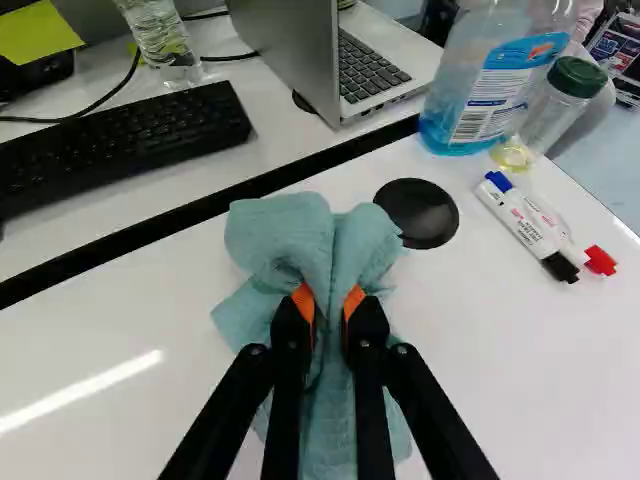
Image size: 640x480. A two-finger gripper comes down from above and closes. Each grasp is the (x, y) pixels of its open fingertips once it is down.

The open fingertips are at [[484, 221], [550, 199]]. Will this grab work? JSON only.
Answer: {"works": true}

